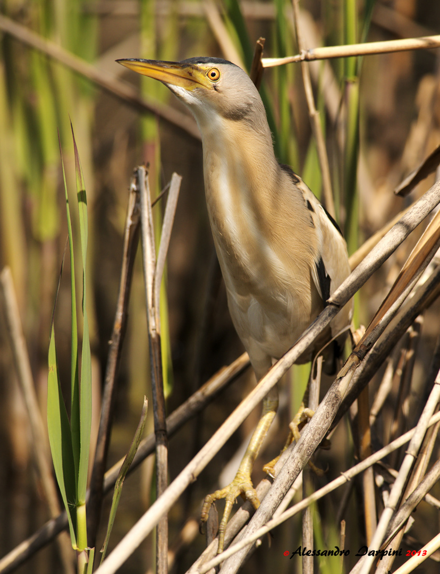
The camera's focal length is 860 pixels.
In this picture, how far from the camera is the broken reed stem at pixel x=113, y=365? Answer in m. Digits only.
0.482
